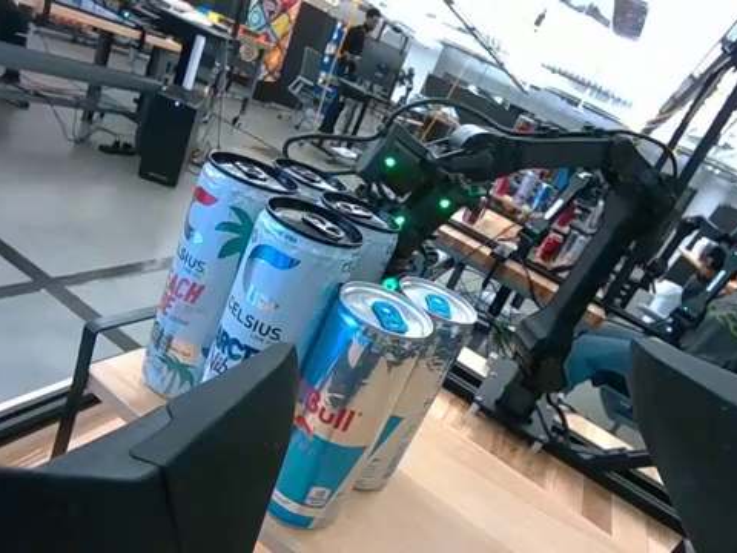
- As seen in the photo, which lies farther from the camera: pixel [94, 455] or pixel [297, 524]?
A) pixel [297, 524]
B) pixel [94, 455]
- A
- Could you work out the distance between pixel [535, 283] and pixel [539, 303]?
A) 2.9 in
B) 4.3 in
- A
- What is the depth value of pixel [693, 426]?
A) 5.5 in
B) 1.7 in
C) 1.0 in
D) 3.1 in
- D
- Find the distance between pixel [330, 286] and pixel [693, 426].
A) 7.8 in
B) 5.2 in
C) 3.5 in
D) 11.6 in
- A
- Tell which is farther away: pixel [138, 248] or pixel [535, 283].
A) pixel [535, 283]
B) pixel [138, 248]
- B
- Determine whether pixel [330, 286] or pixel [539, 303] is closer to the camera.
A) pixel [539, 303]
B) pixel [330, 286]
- B
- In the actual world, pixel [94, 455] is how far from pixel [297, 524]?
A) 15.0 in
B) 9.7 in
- B
